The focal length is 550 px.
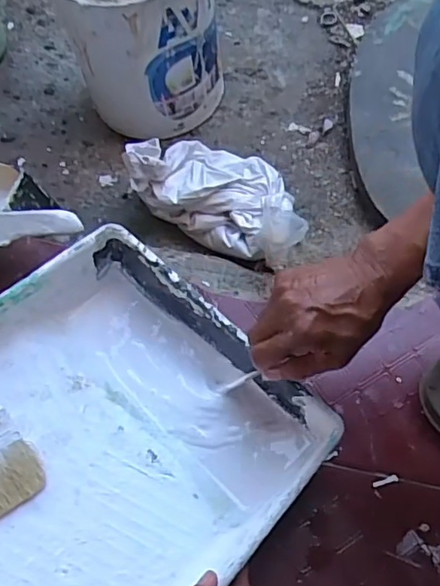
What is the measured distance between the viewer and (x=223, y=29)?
81.9 cm

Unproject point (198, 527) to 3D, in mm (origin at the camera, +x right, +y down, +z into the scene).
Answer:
(-16, 185, 411)

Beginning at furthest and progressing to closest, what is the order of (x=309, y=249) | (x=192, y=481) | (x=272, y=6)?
(x=272, y=6), (x=309, y=249), (x=192, y=481)

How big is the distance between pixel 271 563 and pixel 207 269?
0.305m

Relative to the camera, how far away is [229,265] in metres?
0.603

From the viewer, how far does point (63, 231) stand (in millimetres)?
552

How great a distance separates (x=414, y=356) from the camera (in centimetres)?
52.3

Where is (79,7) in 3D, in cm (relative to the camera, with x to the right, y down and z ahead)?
(-13.8, -27.8, 58.7)

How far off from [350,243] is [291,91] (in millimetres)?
247

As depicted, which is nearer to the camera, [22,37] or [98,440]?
[98,440]

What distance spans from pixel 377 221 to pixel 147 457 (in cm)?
39.0

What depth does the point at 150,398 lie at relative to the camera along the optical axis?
48.5 cm

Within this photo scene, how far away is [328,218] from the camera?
66.1 cm

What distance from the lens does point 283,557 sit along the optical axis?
443 mm

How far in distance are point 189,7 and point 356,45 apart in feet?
0.906

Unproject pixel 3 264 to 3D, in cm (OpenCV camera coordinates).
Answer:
(-23.5, -2.8, 61.5)

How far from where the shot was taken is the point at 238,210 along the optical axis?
604 millimetres

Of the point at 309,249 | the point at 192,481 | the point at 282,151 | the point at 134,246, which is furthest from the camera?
the point at 282,151

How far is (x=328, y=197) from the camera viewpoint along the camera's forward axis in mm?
673

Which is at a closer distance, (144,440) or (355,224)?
(144,440)

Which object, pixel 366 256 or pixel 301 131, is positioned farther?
pixel 301 131

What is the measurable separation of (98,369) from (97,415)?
0.051 meters

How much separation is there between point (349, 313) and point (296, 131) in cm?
41.6
